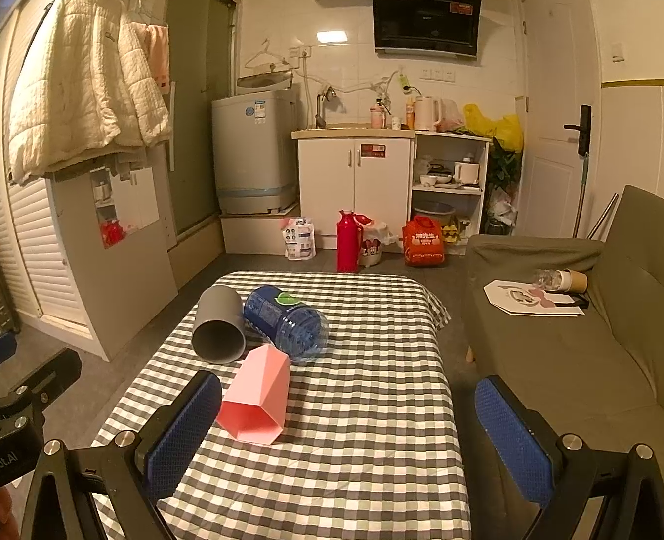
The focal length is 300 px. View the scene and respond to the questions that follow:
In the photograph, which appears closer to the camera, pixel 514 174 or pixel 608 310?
pixel 608 310

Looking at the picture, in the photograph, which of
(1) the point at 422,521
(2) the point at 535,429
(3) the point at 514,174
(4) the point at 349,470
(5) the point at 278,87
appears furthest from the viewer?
(5) the point at 278,87

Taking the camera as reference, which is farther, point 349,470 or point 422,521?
point 349,470

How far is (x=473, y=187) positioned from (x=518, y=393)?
161.5cm

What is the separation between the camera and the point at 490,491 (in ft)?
1.72

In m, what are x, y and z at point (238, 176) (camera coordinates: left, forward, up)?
(0.609, 1.859, 0.611)

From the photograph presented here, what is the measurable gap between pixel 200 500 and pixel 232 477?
4.1 cm

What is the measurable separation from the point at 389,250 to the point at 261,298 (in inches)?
64.24

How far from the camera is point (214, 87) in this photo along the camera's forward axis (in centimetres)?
175.6

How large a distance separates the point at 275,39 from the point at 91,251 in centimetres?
200.6

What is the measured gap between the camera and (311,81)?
1970mm

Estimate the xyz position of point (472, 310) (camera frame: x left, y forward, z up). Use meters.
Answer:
(-0.441, 0.881, -0.124)

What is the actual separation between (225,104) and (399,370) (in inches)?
75.36

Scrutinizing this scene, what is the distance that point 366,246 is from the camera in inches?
67.62

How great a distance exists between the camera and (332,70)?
1910mm

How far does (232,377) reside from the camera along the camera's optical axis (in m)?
0.35

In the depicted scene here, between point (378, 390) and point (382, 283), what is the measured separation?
25.9 centimetres

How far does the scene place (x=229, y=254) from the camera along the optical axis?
208.6cm

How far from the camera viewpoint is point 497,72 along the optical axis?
1.64m

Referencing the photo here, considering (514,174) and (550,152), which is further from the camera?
(514,174)

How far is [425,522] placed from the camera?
0.579ft

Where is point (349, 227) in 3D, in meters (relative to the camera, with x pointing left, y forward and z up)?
(-0.091, 1.599, 0.223)

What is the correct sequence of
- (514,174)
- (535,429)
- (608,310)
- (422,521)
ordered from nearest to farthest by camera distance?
(535,429), (422,521), (608,310), (514,174)
